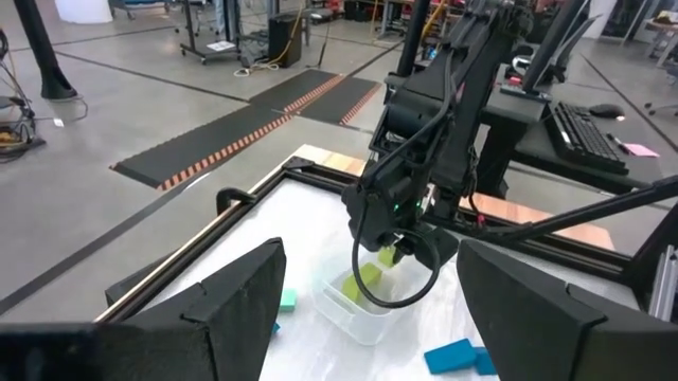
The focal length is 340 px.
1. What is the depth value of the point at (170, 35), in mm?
4778 mm
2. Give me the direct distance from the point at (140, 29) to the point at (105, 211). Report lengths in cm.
428.2 cm
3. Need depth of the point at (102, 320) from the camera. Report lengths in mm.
457 mm
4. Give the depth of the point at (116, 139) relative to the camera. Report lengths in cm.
249.6 cm
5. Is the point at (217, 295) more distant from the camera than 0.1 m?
No
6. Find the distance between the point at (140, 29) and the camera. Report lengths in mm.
4946 mm
